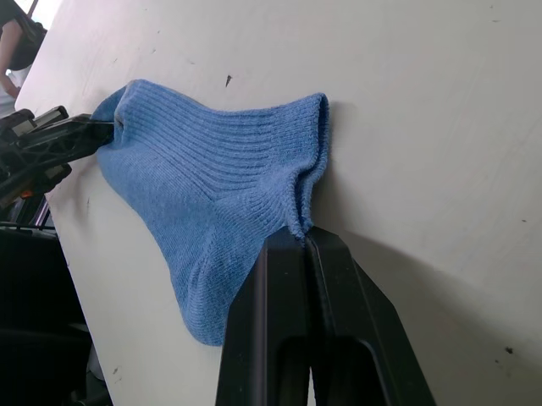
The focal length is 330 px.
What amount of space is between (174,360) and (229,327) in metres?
0.087

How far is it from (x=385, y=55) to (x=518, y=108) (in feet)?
0.142

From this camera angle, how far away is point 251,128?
0.135 meters

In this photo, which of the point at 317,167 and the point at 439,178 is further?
the point at 317,167

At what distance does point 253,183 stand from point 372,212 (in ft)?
0.154

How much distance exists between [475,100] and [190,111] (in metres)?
0.131

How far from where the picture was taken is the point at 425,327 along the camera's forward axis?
8.0cm

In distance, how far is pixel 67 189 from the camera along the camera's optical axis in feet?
0.934

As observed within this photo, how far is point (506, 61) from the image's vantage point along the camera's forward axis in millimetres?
84

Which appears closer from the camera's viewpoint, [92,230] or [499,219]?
[499,219]

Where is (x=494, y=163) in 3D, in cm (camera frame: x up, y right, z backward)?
(1.0, 5.5, -8.0)

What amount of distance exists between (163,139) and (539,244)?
17.0 cm

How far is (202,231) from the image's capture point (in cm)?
13.5

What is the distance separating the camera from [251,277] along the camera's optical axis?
0.071 metres

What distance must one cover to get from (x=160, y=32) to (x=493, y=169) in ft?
0.772

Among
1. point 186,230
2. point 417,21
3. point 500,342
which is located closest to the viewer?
point 500,342

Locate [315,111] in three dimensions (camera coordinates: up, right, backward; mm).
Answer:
(31, 15, -113)

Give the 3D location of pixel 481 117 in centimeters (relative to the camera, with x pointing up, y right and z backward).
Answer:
(2.2, 5.5, -8.4)

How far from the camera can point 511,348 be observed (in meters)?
0.070

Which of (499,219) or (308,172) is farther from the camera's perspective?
(308,172)

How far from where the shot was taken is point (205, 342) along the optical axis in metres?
0.120

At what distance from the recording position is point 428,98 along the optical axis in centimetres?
9.4

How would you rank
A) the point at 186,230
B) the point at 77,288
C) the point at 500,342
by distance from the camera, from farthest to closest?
the point at 77,288
the point at 186,230
the point at 500,342
